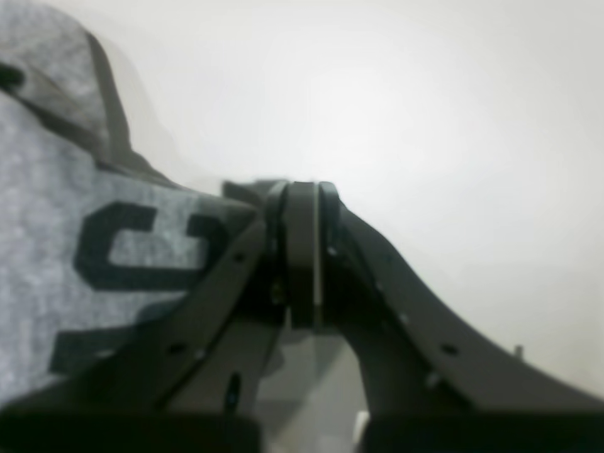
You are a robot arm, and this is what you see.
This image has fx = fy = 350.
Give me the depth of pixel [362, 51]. About 10.5 cm.
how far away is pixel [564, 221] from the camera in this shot About 10.7 cm.
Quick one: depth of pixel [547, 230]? About 10.8 cm.
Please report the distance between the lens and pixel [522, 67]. About 10.0 cm.
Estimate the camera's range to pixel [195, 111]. About 11.3 cm.
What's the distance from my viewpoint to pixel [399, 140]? About 10.9 cm.
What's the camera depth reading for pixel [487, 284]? About 11.3 cm.
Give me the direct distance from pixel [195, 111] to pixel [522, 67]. About 10.3 cm.
